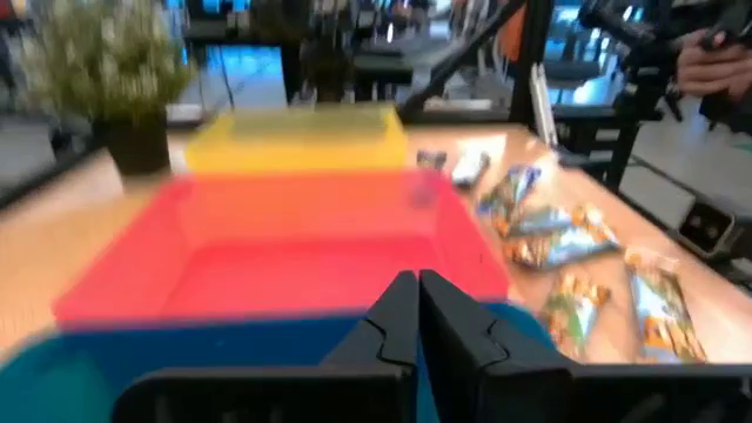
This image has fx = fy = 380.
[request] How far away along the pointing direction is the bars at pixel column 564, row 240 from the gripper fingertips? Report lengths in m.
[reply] Something like 0.229 meters.
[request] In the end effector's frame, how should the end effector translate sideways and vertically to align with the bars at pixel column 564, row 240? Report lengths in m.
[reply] Go 0.162 meters to the right and 0.087 meters down.
